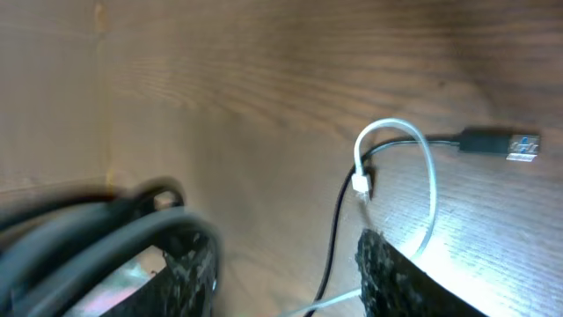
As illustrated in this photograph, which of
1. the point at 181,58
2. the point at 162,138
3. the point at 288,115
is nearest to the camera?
the point at 288,115

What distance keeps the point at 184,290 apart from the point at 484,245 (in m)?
0.201

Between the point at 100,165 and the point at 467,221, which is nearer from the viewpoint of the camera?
the point at 467,221

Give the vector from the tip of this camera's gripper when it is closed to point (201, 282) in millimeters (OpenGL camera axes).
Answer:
(-25, -6, 2)

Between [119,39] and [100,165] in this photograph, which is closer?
[119,39]

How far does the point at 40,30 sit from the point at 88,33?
0.098 metres

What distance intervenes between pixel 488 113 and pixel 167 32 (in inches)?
18.66

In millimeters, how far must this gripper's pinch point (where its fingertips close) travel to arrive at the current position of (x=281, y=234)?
250

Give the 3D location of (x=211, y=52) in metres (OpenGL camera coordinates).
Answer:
(-0.093, 0.145, -0.394)

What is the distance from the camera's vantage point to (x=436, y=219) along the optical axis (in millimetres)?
212

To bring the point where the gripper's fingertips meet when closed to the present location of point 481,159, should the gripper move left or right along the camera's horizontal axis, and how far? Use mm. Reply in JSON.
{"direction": "right", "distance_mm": 134}

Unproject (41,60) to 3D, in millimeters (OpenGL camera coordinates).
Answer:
(-575, 235, -685)

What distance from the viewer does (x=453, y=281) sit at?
20.9 cm

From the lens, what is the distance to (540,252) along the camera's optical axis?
0.171 m

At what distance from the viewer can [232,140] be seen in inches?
15.13

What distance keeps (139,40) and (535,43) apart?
613 millimetres

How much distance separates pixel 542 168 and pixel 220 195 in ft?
1.173

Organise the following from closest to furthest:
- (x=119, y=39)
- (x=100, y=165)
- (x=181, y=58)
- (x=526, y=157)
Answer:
(x=526, y=157) < (x=181, y=58) < (x=119, y=39) < (x=100, y=165)

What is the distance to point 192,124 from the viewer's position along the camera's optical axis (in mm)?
456

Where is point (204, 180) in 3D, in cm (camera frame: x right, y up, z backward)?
(-11.8, -3.6, -45.2)

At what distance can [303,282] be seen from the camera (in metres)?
0.323

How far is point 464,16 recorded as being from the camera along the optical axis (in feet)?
0.600

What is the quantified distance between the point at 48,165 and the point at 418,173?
0.886 metres

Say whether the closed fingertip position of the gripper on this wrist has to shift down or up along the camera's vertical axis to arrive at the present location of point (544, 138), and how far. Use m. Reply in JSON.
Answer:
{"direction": "up", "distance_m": 0.046}

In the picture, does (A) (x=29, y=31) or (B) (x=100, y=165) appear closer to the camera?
(A) (x=29, y=31)

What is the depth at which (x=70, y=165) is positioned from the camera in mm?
777

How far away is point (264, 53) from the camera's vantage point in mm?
319
